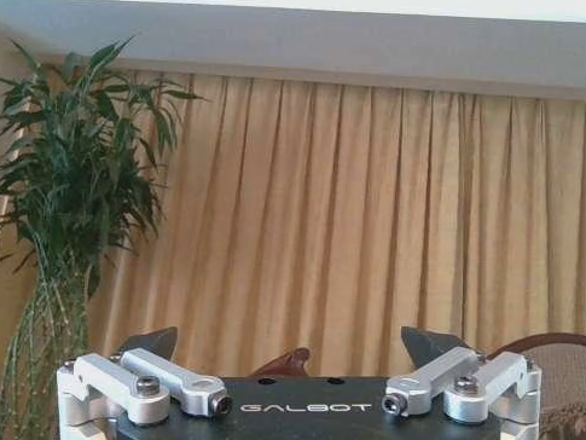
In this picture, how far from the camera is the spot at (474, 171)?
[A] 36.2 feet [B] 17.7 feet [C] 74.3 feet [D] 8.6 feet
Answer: D
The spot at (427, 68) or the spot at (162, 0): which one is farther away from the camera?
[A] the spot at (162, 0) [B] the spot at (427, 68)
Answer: B
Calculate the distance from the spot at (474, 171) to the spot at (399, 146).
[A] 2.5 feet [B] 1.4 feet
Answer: B
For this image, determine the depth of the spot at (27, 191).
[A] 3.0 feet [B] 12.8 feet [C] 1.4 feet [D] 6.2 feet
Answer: D
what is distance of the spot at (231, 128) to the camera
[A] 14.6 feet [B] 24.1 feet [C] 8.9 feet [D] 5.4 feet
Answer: C
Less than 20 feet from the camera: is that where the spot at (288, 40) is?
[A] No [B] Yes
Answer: B
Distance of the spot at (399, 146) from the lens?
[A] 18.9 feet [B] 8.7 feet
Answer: B
